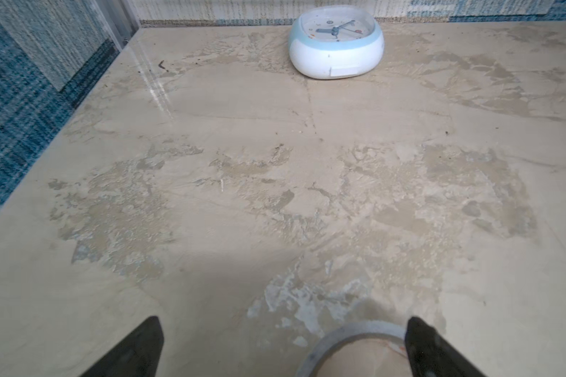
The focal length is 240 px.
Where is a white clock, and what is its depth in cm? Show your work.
Pixel: (336, 36)
Edges: (289, 46), (383, 37)
Span in pixels = √((383 − 289)² + (46 − 37)²) = 94 px
True span ≈ 10.0 cm
Distance from the camera = focal length × true span / span in pixels = 240 × 10.0 / 94 = 25.5 cm
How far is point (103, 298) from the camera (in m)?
0.160
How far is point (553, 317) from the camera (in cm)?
14.1
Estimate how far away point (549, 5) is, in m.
0.338
